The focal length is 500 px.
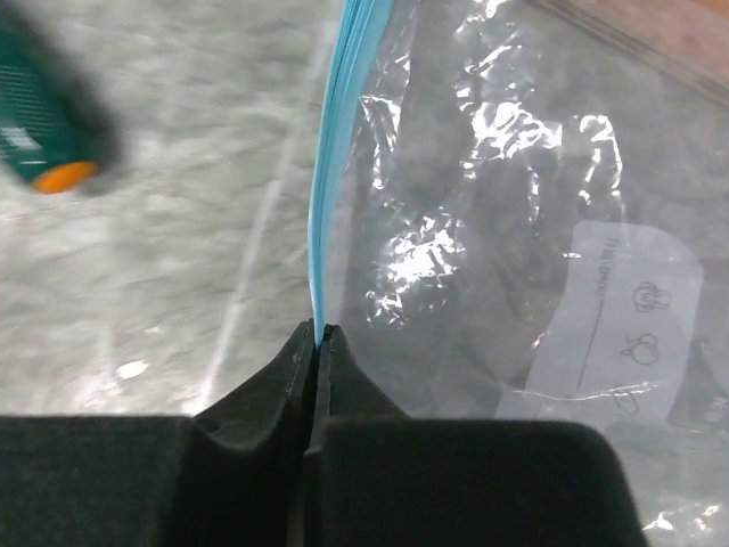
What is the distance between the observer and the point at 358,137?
0.164 meters

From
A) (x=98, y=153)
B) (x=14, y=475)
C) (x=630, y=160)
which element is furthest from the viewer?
(x=630, y=160)

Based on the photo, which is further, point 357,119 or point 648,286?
point 648,286

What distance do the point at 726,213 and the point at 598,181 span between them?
0.050m

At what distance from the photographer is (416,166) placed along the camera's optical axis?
168mm

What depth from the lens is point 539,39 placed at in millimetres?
167

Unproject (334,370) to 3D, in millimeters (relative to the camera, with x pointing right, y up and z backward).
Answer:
(-6, -20, -101)

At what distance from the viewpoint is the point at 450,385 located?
7.04 inches

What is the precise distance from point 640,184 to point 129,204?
17.6 cm

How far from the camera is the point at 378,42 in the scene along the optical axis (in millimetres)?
161

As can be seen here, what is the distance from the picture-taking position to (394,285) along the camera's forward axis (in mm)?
172

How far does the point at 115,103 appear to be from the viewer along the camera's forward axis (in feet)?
0.502

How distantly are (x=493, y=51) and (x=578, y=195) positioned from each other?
57 millimetres

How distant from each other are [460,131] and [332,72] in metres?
0.049

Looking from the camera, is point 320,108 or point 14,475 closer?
point 14,475

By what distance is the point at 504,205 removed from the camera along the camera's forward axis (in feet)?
0.569

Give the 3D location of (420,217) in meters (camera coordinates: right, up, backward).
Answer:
(0.019, 0.019, -0.170)
